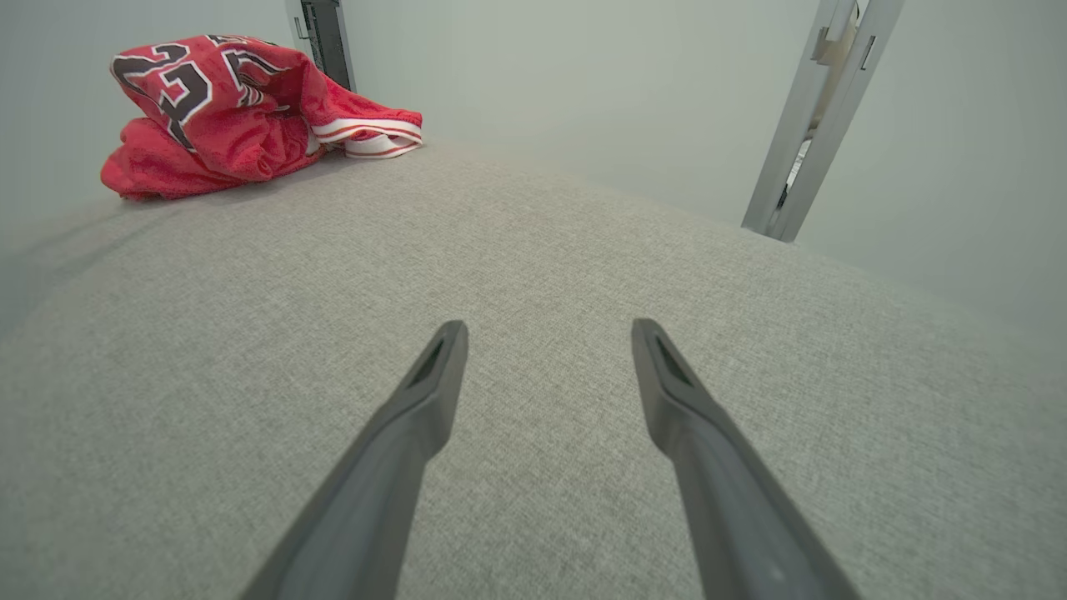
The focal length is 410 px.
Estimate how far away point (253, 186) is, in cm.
35.3
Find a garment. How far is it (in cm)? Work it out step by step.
Pixel: (246, 109)
Endpoints: (240, 36), (267, 179)
Size in the image = √((267 - 240)² + (179 - 36)²) = 146 px
True size ≈ 10.5 cm
Distance = focal length · true size / size in the image = 410 · 10.5 / 146 = 29.5 cm
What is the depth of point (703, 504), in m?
0.067
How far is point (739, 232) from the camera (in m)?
0.328
